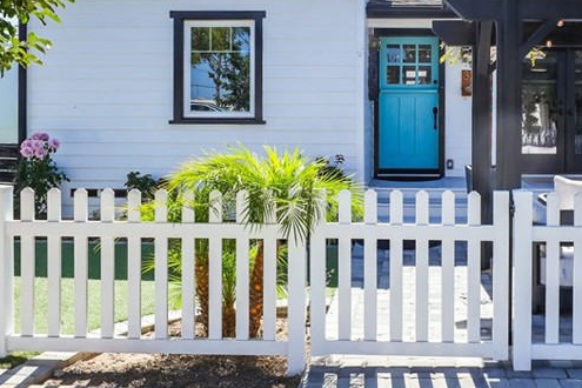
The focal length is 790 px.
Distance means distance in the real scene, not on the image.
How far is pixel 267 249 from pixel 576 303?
1858 millimetres

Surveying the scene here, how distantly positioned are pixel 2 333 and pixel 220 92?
579cm

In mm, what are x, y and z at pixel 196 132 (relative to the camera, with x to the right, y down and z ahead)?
(-1195, -807, 10464)

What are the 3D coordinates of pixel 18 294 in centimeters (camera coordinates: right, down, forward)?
(-220, 80, 697)

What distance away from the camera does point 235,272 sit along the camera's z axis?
4988mm

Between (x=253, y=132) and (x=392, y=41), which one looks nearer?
(x=253, y=132)

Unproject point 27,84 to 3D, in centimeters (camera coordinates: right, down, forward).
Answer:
(-340, -146, 1081)

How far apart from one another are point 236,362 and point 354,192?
1263mm

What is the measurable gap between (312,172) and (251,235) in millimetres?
519

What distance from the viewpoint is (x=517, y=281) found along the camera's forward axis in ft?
15.0

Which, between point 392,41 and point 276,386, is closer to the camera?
point 276,386

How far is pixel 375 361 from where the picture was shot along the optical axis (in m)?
4.97

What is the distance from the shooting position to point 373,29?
12509 mm

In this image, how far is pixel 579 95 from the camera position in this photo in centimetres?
1218

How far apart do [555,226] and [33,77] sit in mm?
8094

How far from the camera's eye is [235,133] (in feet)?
34.1

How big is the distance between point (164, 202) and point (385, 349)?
157 centimetres

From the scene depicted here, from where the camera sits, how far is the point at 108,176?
35.3 ft

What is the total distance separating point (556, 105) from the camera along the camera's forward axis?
12.3 meters

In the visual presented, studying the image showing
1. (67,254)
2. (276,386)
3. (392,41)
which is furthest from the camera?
(392,41)

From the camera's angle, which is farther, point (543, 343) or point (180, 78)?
point (180, 78)

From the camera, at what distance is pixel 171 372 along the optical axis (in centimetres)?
495

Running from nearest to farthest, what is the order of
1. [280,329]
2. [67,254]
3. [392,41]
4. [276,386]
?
1. [276,386]
2. [280,329]
3. [67,254]
4. [392,41]
